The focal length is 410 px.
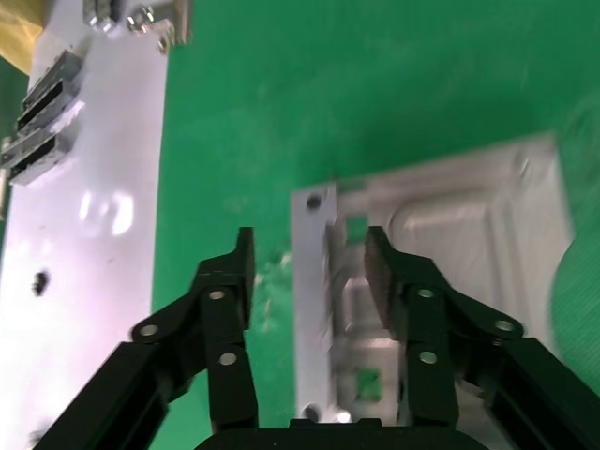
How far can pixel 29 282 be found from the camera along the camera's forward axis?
0.55 metres

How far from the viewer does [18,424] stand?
1.689ft

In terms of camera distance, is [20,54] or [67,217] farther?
[20,54]

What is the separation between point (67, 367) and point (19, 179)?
1.022 feet

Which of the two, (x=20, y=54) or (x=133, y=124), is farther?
(x=20, y=54)

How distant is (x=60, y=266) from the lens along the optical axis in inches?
19.97

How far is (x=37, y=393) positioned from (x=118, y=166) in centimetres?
30.8

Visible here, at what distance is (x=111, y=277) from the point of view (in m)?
0.44

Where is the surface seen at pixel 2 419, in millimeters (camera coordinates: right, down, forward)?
(-413, 270, 539)

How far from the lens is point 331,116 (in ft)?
0.81

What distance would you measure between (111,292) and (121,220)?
81 millimetres

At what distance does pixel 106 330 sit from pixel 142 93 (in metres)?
0.28

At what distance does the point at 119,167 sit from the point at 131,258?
0.384 ft

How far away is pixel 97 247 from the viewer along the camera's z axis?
0.47 metres

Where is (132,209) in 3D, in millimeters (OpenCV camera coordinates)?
(-187, -17, 447)

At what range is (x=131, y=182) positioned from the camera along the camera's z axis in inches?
18.04

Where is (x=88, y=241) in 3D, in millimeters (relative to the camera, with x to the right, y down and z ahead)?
(-256, 20, 480)

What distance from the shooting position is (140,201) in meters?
0.44

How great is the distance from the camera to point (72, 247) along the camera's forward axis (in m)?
0.50

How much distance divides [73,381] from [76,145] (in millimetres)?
300
